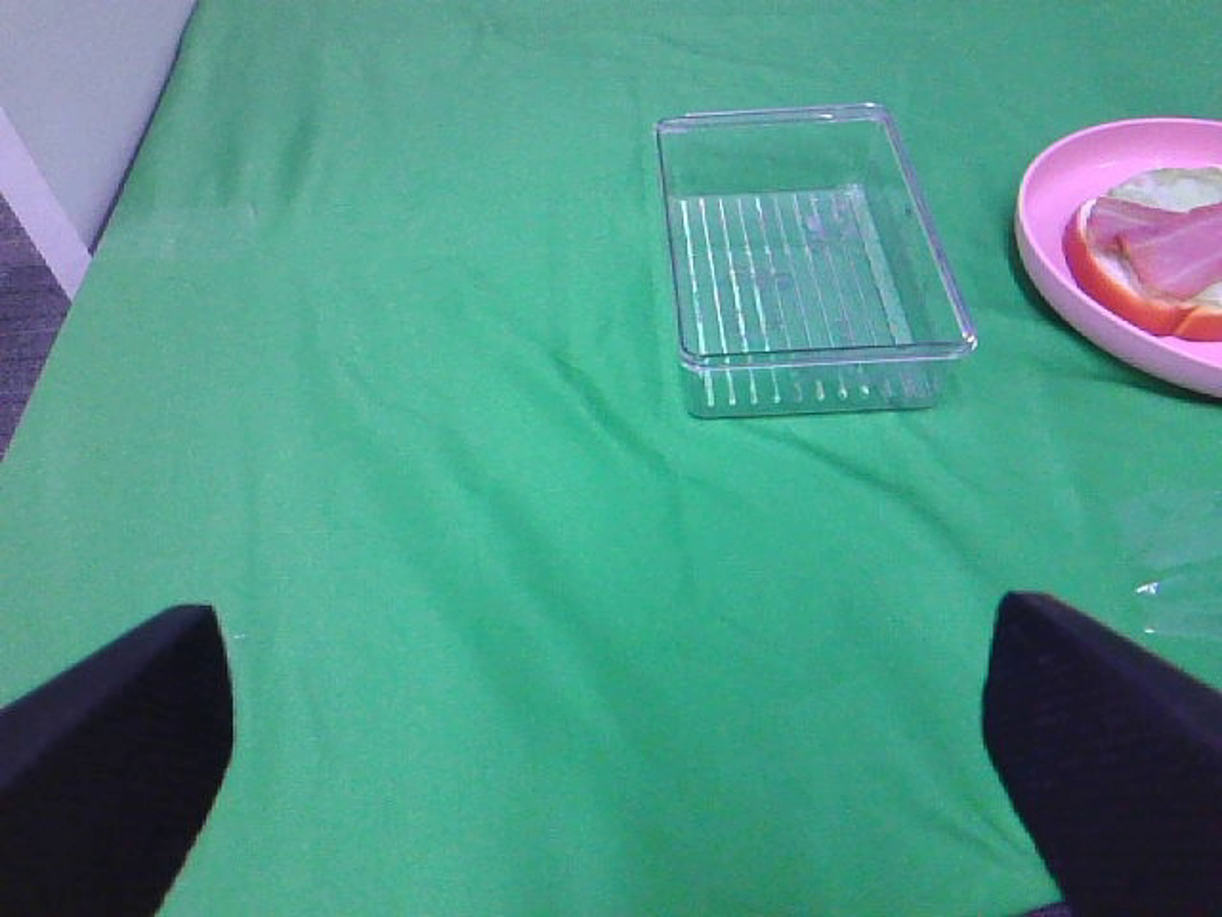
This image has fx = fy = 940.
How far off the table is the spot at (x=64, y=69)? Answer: roughly 7.6 centimetres
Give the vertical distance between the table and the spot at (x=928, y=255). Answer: roughly 4.0 centimetres
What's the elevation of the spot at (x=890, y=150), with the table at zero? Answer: roughly 3.9 centimetres
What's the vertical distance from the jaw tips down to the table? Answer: roughly 24.0 centimetres
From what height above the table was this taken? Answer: roughly 35.4 centimetres
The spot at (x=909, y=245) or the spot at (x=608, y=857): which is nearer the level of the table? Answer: the spot at (x=608, y=857)
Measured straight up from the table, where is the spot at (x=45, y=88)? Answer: roughly 8.0 centimetres
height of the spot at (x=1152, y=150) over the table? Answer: roughly 1.7 centimetres
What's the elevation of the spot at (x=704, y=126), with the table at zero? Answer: roughly 4.0 centimetres
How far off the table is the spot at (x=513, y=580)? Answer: roughly 0.0 centimetres
